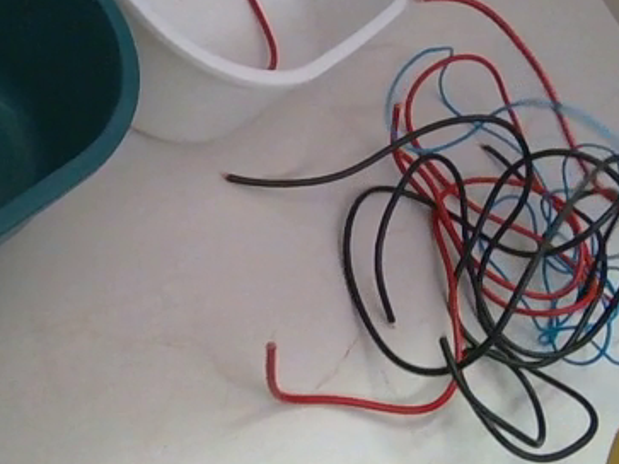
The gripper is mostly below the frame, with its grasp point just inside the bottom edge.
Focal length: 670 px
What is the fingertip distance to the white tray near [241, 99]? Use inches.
6.4 in
